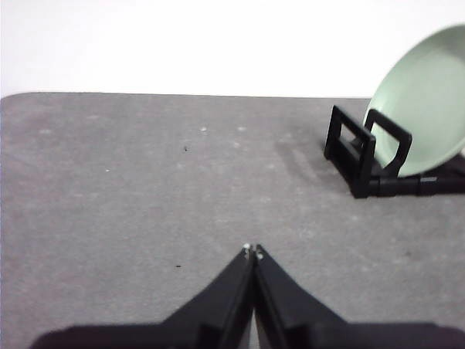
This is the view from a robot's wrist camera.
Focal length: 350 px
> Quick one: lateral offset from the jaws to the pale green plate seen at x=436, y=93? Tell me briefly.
23.6cm to the right, more or less.
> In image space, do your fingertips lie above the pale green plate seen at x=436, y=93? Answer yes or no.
No.
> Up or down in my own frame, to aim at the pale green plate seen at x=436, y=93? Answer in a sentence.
Move up in the image.
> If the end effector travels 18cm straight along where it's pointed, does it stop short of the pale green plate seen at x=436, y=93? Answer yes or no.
yes
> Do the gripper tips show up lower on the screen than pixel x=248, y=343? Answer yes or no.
No.
